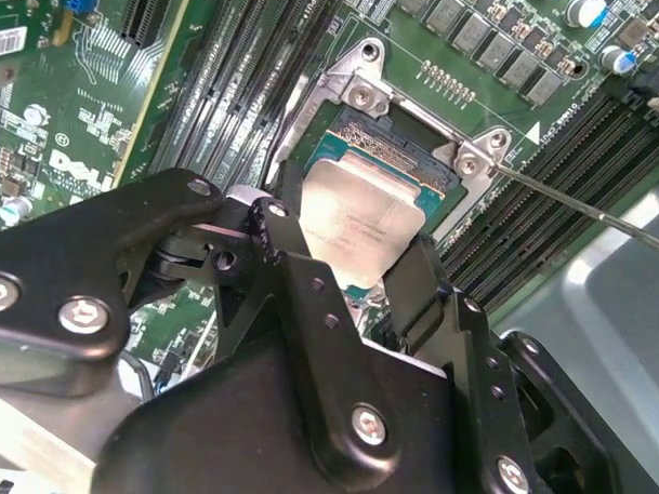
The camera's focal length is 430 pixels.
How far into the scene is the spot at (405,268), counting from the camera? 14.6 centimetres.
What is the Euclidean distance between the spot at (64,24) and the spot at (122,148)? 4.5 centimetres.
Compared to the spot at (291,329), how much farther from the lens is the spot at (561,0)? 5.5 centimetres.
